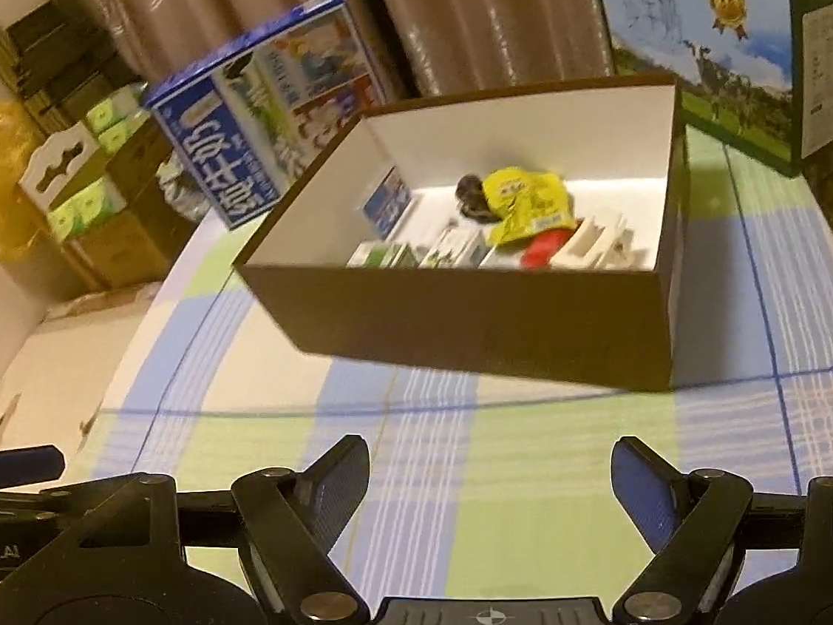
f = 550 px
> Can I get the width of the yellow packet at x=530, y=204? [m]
0.076
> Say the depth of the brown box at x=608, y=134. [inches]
19.6
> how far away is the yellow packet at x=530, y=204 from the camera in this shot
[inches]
20.1
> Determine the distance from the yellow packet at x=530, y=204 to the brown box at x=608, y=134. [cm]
10.1
